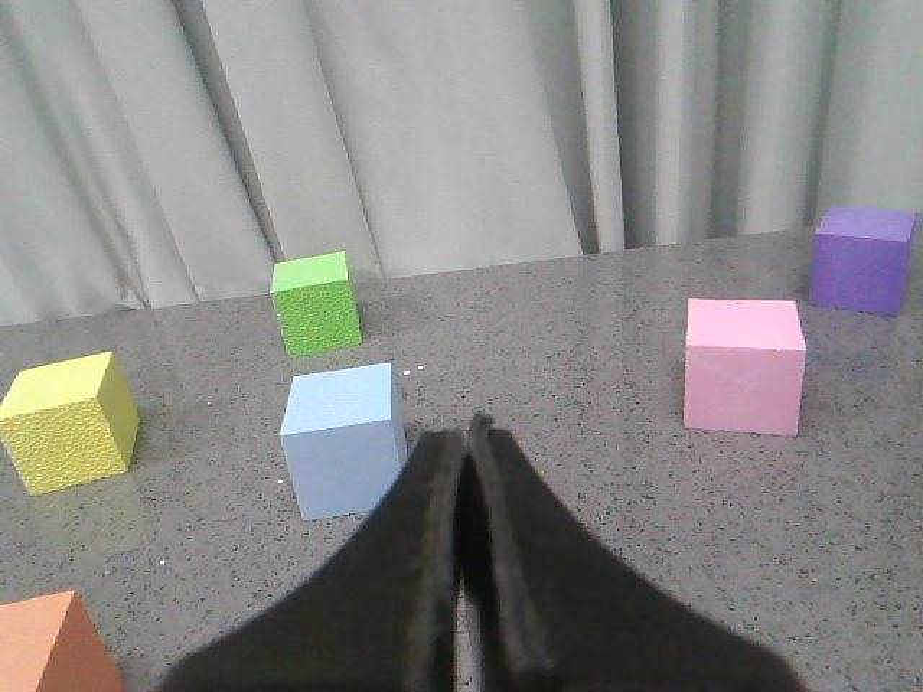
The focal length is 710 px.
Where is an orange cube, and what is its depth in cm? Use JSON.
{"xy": [52, 649], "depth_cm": 27.0}
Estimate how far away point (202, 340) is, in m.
0.624
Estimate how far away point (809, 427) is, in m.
0.421
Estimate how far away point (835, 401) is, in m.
0.439
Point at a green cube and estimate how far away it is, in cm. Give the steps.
Position in the image: (312, 291)
Endpoints: (306, 258), (324, 350)
Span in pixels = √((324 - 306)² + (350 - 258)²) = 94 px
True span ≈ 7.9 cm
Depth = focal length × true span / span in pixels = 710 × 7.9 / 94 = 59.7 cm
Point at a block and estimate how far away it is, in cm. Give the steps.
Position in the image: (68, 414)
Endpoints: (54, 364), (83, 481)
Span in pixels = √((83 - 54)² + (481 - 364)²) = 121 px
True span ≈ 8.2 cm
Depth = focal length × true span / span in pixels = 710 × 8.2 / 121 = 48.1 cm
